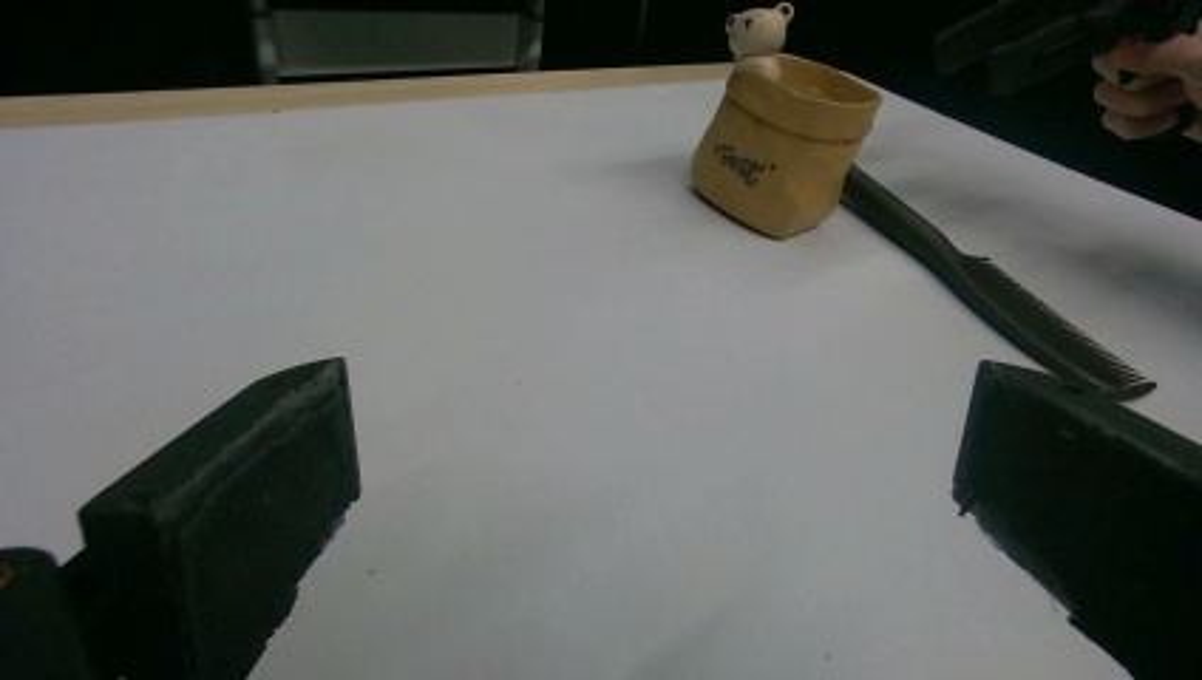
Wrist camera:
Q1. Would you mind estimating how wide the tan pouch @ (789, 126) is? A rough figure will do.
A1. Best guess: 3 inches.

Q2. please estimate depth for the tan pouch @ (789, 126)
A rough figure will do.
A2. Looks like 12 inches.

